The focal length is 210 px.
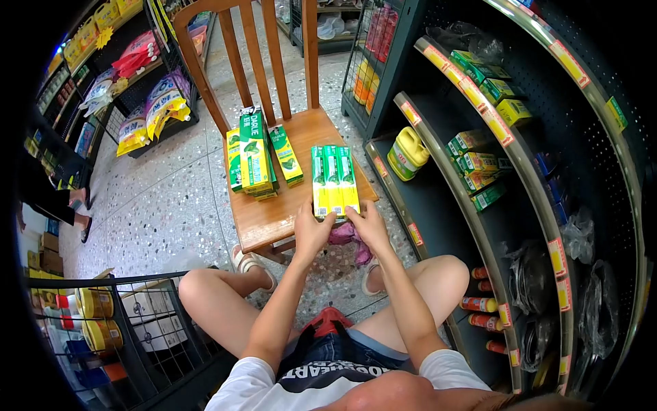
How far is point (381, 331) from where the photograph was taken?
472mm

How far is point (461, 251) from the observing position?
81.2 centimetres

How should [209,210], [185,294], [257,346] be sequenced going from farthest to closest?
[209,210] > [185,294] > [257,346]

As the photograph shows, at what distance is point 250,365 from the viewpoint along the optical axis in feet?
0.779

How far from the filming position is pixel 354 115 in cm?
101.8

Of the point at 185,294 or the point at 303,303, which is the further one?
the point at 303,303

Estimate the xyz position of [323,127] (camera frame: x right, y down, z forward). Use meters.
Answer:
(-0.046, -0.254, 0.625)

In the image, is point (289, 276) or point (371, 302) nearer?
point (289, 276)

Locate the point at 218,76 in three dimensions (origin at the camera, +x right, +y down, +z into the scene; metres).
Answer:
(-0.933, -1.025, 1.199)

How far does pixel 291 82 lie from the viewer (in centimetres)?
123.3

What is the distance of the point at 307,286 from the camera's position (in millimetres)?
842

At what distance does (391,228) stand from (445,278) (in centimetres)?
54.3

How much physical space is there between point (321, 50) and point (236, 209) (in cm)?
153.1

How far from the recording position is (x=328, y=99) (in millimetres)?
1194

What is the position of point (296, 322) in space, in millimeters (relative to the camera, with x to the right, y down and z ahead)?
(-174, 479, 783)

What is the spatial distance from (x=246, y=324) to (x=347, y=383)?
309 mm

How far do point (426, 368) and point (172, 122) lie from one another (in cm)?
154.1

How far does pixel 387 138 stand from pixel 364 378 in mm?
929

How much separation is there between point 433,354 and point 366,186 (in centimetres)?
42.0

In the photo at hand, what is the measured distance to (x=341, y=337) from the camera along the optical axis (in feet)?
1.589

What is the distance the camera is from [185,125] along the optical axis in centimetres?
101.0

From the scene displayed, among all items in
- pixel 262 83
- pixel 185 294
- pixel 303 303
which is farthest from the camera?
pixel 303 303

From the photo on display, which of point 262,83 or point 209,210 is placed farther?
point 209,210
